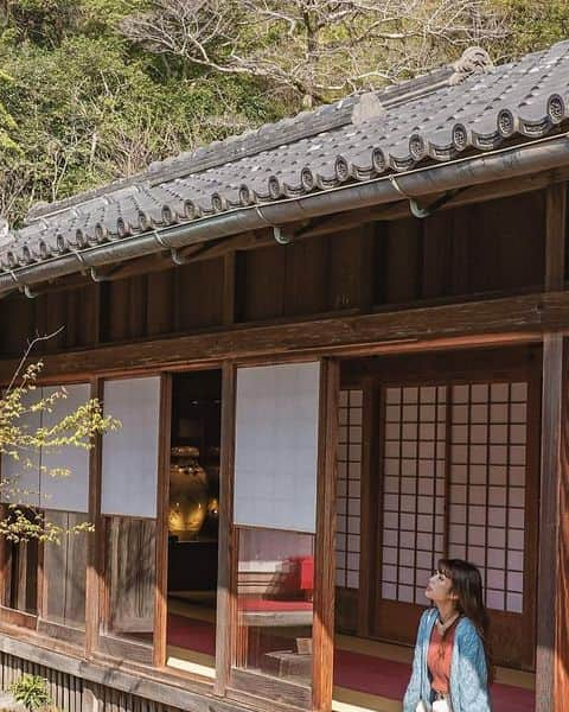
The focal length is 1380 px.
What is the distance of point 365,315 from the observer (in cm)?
803

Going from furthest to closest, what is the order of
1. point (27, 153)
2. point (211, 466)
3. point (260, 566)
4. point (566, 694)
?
point (27, 153), point (211, 466), point (260, 566), point (566, 694)

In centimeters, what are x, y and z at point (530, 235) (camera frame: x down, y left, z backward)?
(-59, -123, -701)

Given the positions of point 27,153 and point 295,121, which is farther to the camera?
point 27,153

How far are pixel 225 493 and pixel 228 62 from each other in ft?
67.4

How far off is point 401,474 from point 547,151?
739 centimetres

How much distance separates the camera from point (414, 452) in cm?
1262

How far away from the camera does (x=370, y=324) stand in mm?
7983

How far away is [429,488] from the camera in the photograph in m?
12.4

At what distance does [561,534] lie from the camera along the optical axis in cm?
666

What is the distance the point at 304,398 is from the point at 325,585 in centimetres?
119

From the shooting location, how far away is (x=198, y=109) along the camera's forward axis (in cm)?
2801

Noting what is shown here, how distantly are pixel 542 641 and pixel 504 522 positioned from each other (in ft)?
16.3

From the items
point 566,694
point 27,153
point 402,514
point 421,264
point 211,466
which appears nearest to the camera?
point 566,694

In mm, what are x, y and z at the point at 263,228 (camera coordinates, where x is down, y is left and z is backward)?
(-744, 124, -8267)

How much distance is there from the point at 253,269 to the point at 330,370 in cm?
111

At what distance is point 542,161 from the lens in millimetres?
5693

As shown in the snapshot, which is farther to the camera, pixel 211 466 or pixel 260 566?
pixel 211 466

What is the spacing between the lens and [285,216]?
728cm

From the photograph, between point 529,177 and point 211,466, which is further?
point 211,466

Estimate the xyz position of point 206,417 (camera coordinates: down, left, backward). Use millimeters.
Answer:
(729, 923, -16384)

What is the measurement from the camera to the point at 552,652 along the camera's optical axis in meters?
6.57

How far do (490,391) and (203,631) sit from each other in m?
3.51
